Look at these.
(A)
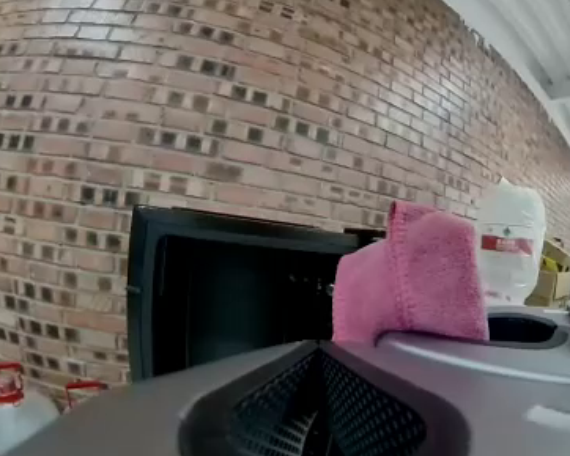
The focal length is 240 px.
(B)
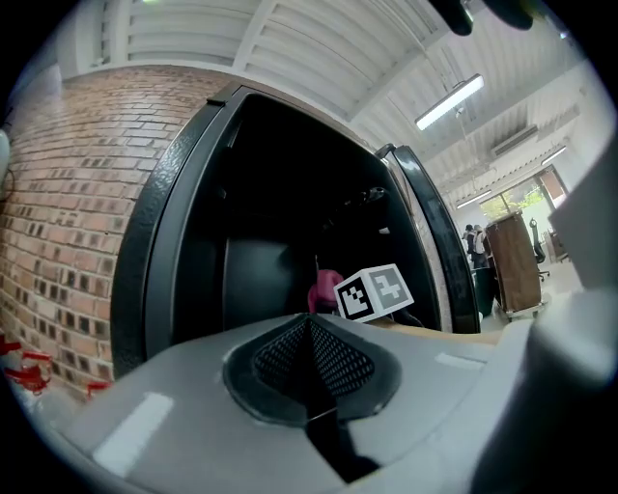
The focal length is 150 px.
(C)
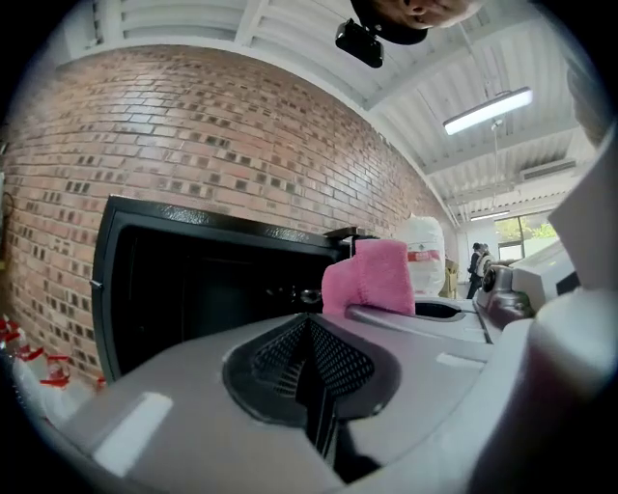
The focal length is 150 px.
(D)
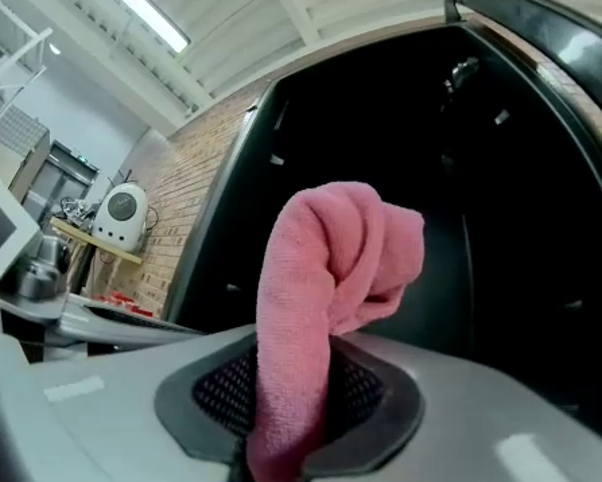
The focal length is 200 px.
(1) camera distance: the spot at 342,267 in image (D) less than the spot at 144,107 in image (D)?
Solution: Yes.
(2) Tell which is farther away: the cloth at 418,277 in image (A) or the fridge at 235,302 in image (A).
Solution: The fridge is the farther one.
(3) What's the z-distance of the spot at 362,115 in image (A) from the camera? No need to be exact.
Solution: 76 cm or so.
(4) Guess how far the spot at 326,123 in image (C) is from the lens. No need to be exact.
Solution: Its depth is about 83 cm.
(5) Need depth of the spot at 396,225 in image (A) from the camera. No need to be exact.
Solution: It's about 12 cm away.
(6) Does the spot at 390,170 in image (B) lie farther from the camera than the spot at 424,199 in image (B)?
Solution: Yes.
